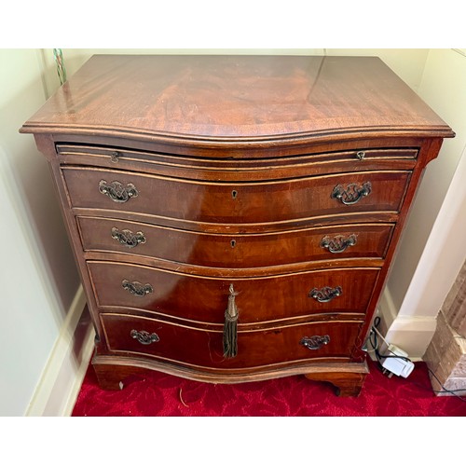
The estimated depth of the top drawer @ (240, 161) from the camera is 113.8 cm.
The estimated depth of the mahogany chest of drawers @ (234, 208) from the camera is 120.0 cm.
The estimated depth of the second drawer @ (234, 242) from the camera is 125.0 cm.
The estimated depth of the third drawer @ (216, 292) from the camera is 133.6 cm.
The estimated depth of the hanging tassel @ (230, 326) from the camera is 135.3 cm.
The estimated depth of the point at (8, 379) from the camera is 131.2 cm.
